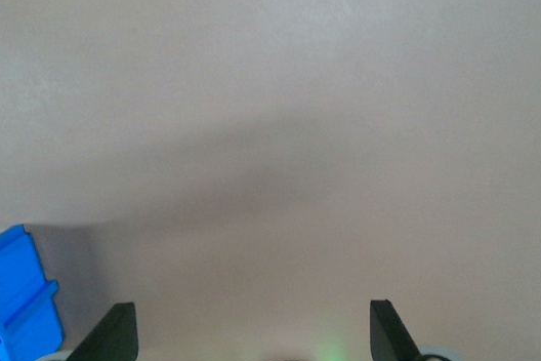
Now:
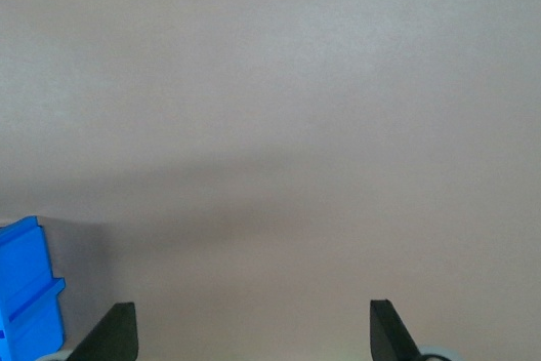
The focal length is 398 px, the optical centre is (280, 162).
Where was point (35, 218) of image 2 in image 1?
[22, 227]
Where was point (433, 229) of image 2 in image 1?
[407, 206]
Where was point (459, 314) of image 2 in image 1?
[438, 284]
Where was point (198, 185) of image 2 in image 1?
[175, 182]
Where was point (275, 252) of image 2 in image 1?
[256, 240]
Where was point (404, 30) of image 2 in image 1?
[363, 14]
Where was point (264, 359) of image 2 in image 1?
[256, 340]
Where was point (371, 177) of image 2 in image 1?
[342, 162]
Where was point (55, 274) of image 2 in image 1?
[48, 277]
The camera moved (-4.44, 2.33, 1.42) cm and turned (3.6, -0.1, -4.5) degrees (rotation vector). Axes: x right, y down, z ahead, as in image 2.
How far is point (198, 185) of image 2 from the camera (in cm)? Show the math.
In image 1: (175, 182)
Lens distortion: small
With the camera's turn undone = (175, 182) rotated by (-3.6, 0.1, 4.5) degrees = (173, 199)
Shift in x = 173 − 198 = -25 px
Pixels from centre = 173 − 280 = -107 px
Depth = (focal length × move right − pixels from centre × move ahead) / shift = (398 × (-4.44) − (-107) × 1.42) / (-25) = (-1767.12 − (-151.94)) / (-25) = -1615.18 / (-25) = 64.6 cm
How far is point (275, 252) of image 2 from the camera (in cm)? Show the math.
In image 1: (256, 240)
Lens distortion: small
With the camera's turn undone = (256, 240) rotated by (-3.6, 0.1, 4.5) degrees = (249, 264)
Shift in x = 249 − 275 = -26 px
Pixels from centre = 249 − 280 = -31 px
Depth = (focal length × move right − pixels from centre × move ahead) / shift = (398 × (-4.44) − (-31) × 1.42) / (-26) = (-1767.12 − (-44.02)) / (-26) = -1723.1 / (-26) = 66.3 cm
